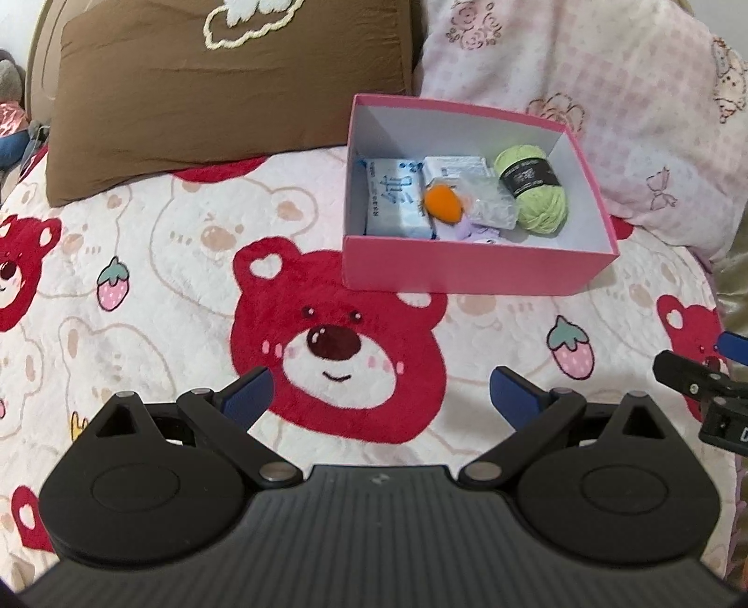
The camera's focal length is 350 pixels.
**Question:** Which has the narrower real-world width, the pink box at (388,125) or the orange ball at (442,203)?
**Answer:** the orange ball

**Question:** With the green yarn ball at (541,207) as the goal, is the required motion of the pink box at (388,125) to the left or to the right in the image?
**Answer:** right

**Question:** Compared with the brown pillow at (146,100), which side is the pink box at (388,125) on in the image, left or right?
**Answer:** right

